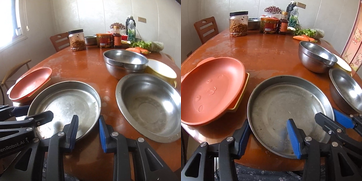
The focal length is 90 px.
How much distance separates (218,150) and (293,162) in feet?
0.316

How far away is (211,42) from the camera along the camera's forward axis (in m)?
0.336

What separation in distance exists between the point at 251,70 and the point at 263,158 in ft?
0.586

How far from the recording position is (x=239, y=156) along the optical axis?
60 millimetres

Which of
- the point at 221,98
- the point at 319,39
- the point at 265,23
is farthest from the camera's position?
the point at 319,39

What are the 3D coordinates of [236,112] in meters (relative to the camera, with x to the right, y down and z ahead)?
(-0.056, 0.034, 0.137)

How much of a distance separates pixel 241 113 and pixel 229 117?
2.0 cm

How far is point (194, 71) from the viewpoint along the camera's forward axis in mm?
146

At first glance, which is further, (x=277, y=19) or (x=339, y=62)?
(x=277, y=19)

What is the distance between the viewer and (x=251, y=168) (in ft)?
0.583

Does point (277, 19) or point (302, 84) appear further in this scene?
point (277, 19)

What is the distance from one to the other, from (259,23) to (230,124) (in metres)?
0.607

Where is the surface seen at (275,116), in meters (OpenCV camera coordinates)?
(0.005, 0.040, 0.138)

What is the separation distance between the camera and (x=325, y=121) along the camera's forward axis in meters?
0.110

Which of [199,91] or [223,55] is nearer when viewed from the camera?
[199,91]

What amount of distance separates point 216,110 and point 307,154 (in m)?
0.129

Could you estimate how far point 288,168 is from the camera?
8.9 cm

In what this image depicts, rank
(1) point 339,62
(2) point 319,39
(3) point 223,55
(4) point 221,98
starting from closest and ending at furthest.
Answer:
(4) point 221,98 → (3) point 223,55 → (1) point 339,62 → (2) point 319,39

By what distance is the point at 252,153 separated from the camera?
0.326ft

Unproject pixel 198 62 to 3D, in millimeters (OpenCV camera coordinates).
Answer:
(-238, -99, 223)

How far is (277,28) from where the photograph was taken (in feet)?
1.559

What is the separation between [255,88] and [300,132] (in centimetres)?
9.3

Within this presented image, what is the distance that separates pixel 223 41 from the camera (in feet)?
1.132
